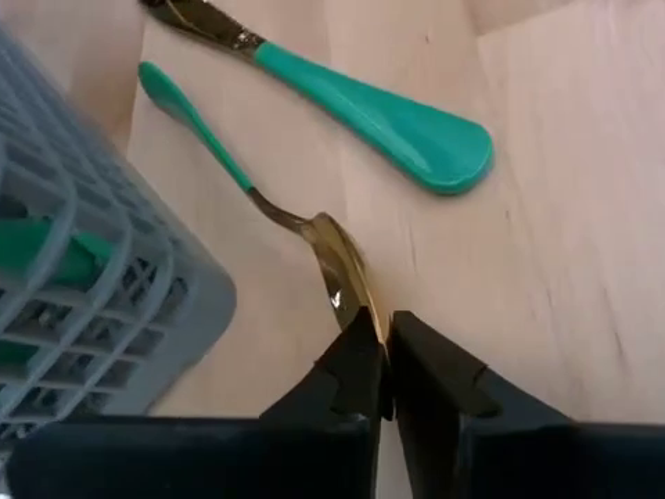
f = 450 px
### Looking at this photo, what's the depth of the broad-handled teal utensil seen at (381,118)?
13.5 centimeters.

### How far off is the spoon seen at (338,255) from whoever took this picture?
12.4 centimeters.

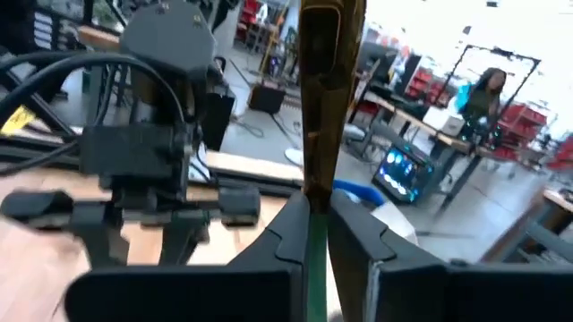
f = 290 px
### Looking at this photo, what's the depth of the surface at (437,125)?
305.9 centimeters.

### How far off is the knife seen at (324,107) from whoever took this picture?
8.7 centimeters.

